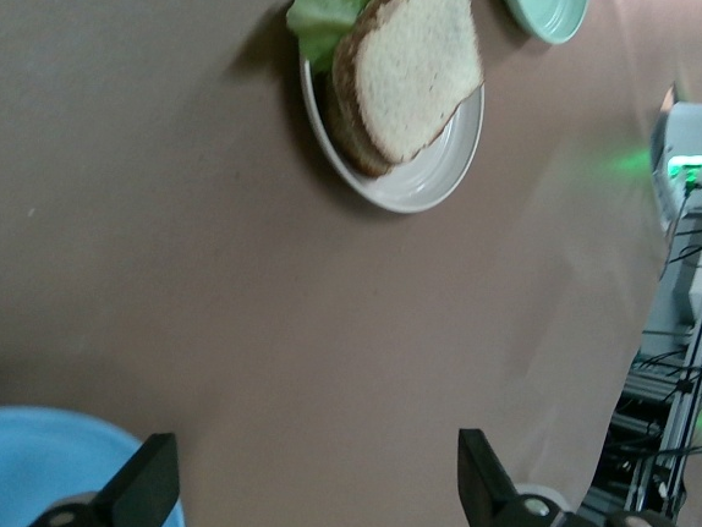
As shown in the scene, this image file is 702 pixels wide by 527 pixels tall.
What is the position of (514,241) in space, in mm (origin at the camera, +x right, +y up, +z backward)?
(185, 25, -535)

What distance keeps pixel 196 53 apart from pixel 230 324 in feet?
0.54

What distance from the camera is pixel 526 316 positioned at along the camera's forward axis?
0.57 meters

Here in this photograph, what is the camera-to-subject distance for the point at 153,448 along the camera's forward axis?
13.6 cm

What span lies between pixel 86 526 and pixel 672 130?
3.352 ft

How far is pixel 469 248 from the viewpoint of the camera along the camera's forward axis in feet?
1.56

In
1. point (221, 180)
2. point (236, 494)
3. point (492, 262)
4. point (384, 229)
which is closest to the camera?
point (221, 180)

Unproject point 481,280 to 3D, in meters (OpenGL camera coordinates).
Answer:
(0.136, -0.018, -0.496)

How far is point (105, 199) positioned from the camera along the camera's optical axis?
0.25 m

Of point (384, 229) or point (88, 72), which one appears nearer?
point (88, 72)

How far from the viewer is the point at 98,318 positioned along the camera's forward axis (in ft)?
0.82

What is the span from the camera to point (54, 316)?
0.775 feet

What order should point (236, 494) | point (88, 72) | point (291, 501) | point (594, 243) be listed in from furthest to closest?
point (594, 243)
point (291, 501)
point (236, 494)
point (88, 72)

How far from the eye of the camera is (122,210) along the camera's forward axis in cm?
25.5

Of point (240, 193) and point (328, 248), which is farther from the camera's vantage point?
point (328, 248)

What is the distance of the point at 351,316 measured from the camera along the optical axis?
375 mm

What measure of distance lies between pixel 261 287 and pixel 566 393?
533 millimetres

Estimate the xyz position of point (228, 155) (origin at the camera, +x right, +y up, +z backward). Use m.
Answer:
(-0.077, 0.067, -0.294)

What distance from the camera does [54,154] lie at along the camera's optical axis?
231 millimetres

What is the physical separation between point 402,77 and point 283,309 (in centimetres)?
17.6

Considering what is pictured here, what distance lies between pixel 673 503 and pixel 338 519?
49.70 inches

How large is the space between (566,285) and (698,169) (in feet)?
1.40

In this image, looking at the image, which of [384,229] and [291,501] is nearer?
[291,501]
